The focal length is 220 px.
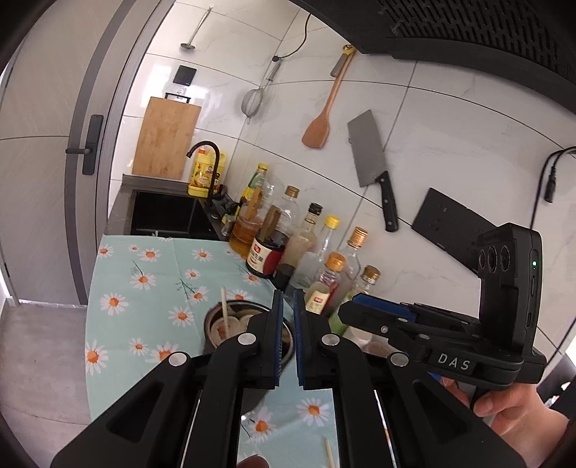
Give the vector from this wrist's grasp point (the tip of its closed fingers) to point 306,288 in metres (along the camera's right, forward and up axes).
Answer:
(0.042, 0.396, -0.079)

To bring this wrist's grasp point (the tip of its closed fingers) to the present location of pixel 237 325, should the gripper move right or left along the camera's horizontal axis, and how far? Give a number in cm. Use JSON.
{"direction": "left", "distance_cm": 6.6}

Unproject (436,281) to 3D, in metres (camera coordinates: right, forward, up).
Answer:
(0.269, 0.339, -0.075)

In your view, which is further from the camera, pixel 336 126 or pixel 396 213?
pixel 336 126

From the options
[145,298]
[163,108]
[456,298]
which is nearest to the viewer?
[456,298]

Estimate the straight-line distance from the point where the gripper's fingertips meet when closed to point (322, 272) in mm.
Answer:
297

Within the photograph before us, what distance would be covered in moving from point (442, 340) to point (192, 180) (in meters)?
1.072

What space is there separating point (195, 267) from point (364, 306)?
0.490 meters

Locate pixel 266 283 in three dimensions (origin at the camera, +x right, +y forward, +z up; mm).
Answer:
(-64, 601, -118)

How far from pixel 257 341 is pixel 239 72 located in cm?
113.5

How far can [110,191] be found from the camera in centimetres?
78.3

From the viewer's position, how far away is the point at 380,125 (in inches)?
17.06

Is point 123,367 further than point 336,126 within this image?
No

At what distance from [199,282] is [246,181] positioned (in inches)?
21.34

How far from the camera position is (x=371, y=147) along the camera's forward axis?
442mm

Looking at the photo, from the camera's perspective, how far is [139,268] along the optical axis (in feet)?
1.431

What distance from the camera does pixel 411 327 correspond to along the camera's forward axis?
0.385ft

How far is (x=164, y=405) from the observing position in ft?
0.142

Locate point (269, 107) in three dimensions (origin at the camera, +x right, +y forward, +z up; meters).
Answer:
(-0.086, 0.813, 0.559)

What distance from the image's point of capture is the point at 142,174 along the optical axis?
0.820 meters

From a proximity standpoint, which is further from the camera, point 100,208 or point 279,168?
point 100,208

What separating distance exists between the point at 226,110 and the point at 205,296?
0.875 meters

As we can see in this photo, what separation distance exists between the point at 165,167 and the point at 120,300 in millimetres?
745

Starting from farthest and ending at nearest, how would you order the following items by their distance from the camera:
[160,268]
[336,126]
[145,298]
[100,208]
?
[100,208], [336,126], [160,268], [145,298]

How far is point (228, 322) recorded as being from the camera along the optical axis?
9.82 inches

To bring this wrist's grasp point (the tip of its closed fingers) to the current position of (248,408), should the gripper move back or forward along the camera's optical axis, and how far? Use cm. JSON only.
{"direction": "forward", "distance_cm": 11.6}

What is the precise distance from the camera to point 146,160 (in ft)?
2.625
